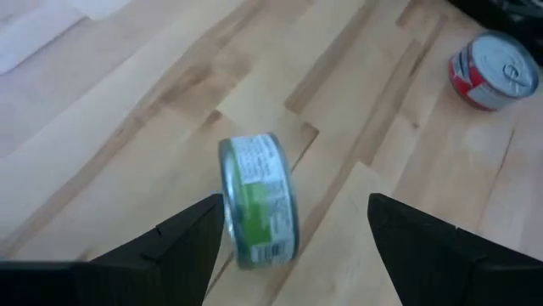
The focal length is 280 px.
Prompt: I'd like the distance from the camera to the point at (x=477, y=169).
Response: The point at (x=477, y=169) sits about 28.6 cm away.

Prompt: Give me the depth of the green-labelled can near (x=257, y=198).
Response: That's 14.3 cm.

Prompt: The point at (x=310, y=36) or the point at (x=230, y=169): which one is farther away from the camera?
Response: The point at (x=310, y=36) lies farther out.

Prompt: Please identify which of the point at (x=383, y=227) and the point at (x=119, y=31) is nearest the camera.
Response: The point at (x=383, y=227) sits closer.

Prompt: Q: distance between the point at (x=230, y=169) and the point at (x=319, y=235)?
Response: I get 11.6 cm.

